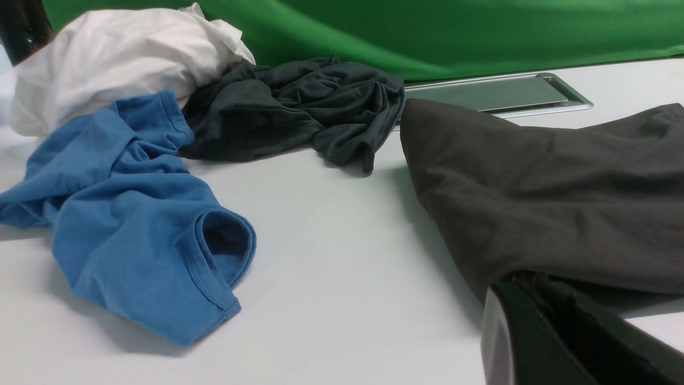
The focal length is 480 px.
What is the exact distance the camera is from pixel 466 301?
31.6cm

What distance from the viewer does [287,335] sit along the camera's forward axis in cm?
30.5

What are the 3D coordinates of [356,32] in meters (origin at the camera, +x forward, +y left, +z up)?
(0.601, -0.015, 0.207)

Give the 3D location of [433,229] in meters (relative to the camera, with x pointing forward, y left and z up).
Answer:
(0.380, -0.070, -0.024)

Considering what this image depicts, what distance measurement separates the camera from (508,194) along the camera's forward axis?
373mm

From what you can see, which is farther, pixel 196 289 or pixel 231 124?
pixel 231 124

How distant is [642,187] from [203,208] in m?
0.326

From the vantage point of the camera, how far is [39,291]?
35.6 cm

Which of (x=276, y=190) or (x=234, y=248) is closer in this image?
(x=234, y=248)

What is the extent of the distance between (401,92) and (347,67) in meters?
0.070

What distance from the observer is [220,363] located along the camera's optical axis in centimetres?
29.1

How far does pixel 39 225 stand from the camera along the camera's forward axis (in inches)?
16.66

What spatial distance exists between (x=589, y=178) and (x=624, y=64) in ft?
1.151

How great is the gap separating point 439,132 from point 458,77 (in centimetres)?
27.5

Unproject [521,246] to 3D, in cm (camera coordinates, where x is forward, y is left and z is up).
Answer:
(30.1, -11.1, -3.0)

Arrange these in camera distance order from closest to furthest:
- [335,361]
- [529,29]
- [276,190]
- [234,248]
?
[335,361]
[234,248]
[276,190]
[529,29]

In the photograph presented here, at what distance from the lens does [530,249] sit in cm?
29.9

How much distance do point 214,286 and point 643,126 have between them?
437 mm

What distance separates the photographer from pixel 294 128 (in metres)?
0.501

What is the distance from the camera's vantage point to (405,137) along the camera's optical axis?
417mm

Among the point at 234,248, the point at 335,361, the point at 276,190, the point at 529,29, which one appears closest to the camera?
the point at 335,361

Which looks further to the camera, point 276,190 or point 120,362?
point 276,190

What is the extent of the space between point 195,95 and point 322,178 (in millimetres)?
187
